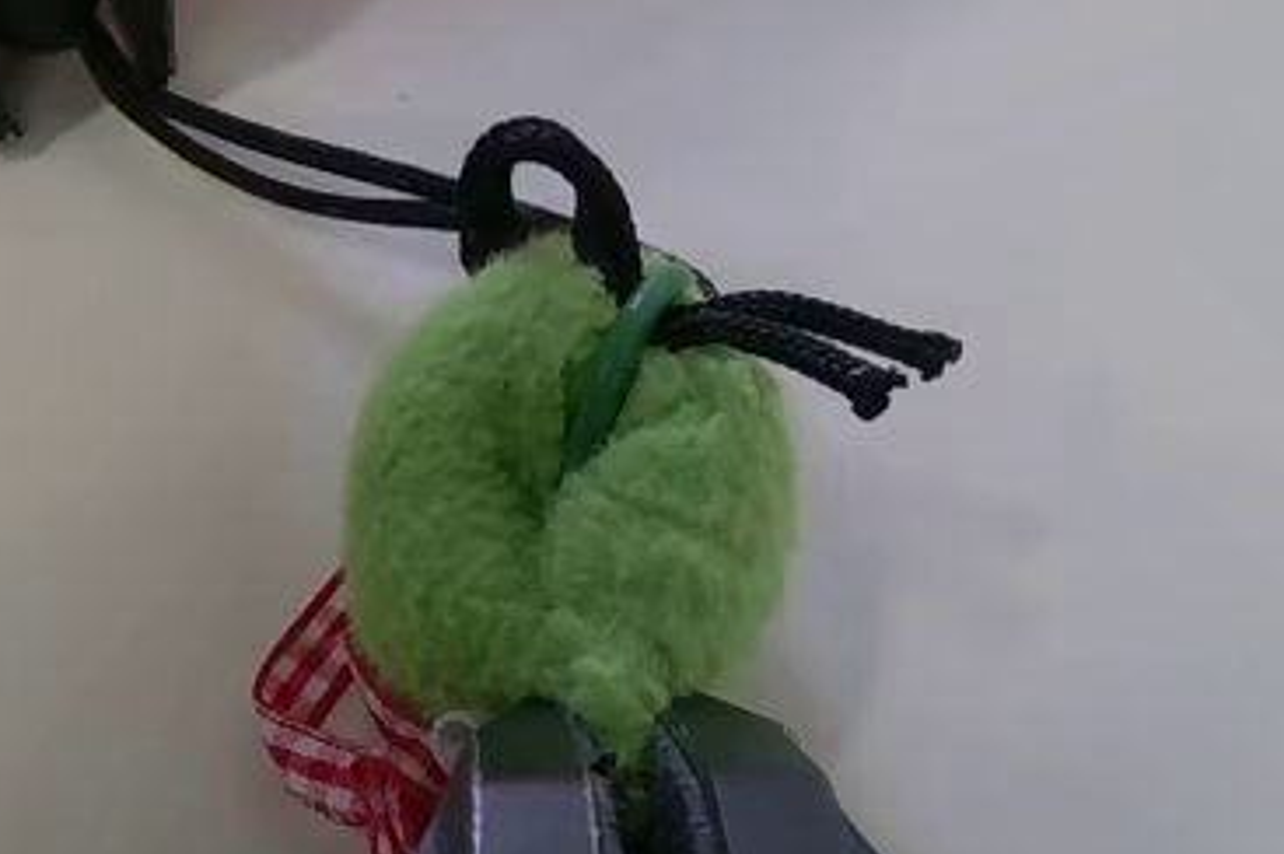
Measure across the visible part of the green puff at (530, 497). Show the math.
True size: about 3.3 cm
Endpoints: (372, 399), (755, 637)
Size in the image = sqrt((755 - 372)^2 + (637 - 399)^2) = 451 px
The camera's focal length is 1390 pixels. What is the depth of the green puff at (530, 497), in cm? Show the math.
Distance = focal length * true size / size in the image = 1390 * 3.3 / 451 = 10.2 cm
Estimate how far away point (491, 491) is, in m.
0.10
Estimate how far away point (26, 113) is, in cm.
14.3
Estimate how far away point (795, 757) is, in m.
0.08
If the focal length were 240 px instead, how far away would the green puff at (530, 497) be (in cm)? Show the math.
Distance = focal length * true size / size in the image = 240 * 3.3 / 451 = 1.8 cm
